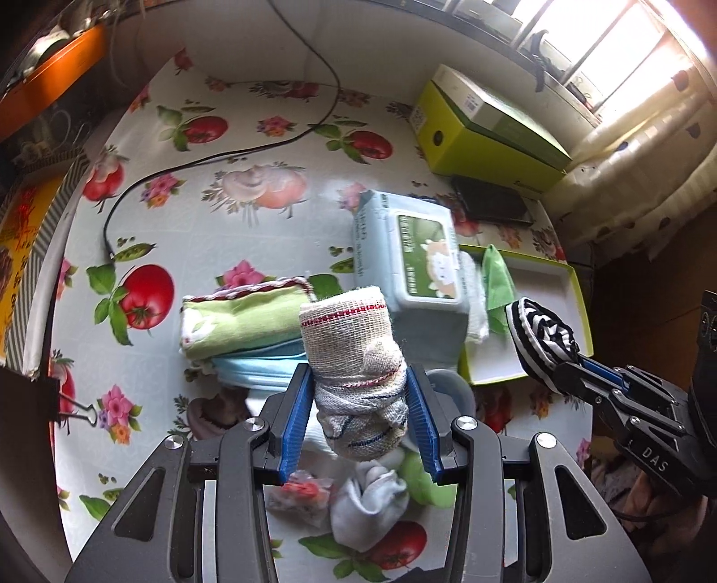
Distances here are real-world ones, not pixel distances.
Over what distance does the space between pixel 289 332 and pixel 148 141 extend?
0.340m

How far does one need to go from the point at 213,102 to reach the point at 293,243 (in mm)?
311

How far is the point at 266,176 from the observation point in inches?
11.52

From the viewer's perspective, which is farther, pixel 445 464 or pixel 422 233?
pixel 422 233

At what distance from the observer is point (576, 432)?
0.299 metres

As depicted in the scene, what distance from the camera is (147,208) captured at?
0.237 metres

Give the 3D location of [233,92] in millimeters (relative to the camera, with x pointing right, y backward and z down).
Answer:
(-209, -332, -354)

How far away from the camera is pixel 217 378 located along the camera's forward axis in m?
0.212

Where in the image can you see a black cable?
[214,158]

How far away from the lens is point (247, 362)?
19.2 cm

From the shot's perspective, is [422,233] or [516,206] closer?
[422,233]

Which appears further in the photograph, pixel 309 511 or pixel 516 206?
pixel 516 206

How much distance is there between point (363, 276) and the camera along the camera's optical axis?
0.247 m

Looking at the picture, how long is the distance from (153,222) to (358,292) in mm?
270

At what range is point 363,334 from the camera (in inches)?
4.25

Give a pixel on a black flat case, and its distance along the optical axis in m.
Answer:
(492,204), 0.379 m

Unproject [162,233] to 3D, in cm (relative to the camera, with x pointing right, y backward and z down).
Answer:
(-20.9, -23.6, -7.3)

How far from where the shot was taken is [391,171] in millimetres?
350

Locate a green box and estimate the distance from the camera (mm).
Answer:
[484, 129], 290 mm

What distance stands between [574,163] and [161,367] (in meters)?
0.759
